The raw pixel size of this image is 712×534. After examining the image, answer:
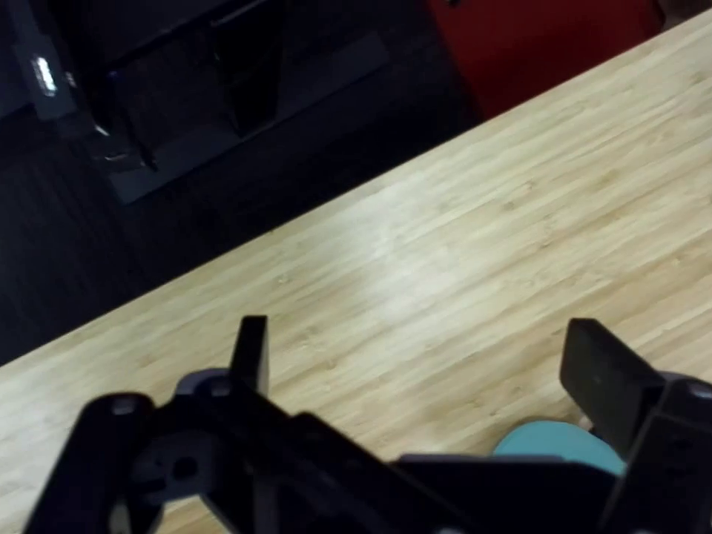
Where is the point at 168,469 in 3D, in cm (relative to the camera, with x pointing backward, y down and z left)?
(-10.9, 4.1, 3.8)

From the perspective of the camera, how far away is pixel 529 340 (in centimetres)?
40.4

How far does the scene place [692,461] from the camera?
9.1 centimetres

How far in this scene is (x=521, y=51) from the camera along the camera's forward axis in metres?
1.187

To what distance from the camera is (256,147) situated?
113.2 centimetres

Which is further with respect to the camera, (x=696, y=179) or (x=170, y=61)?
(x=170, y=61)

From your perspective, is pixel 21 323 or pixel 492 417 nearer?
pixel 492 417

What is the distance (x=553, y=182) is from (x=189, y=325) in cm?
27.5

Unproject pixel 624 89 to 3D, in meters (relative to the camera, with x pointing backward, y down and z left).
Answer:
(-0.402, -0.126, -0.189)

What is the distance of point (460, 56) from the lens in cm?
116.9

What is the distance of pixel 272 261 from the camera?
1.211 ft

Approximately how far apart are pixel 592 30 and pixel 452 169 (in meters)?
1.028

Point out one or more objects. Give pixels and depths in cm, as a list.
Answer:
- streaky-grained wooden table (400, 282): 38.6 cm

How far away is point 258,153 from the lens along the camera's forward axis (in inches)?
44.59

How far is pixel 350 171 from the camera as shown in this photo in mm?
1158

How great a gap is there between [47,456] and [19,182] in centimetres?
93.3

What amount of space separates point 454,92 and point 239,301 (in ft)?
3.090
